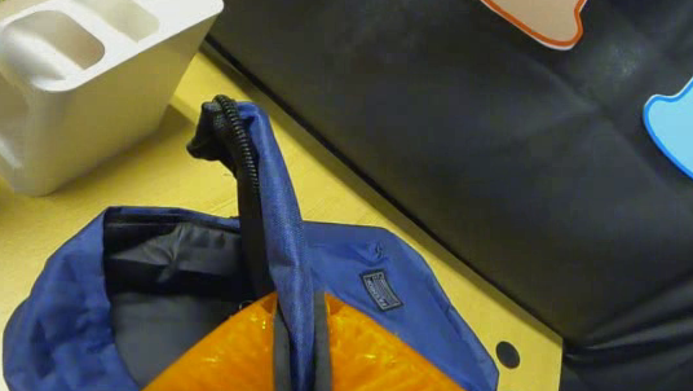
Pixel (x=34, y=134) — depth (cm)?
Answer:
I'd estimate 24.9 centimeters.
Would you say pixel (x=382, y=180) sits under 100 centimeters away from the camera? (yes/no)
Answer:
Yes
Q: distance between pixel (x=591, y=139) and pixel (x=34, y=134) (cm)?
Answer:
They're about 56.1 centimeters apart.
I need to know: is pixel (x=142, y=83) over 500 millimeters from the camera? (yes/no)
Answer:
No
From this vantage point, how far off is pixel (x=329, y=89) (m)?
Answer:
The camera is 0.558 meters from pixel (x=329, y=89).
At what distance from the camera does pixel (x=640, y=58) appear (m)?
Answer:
Maybe 0.351 meters.
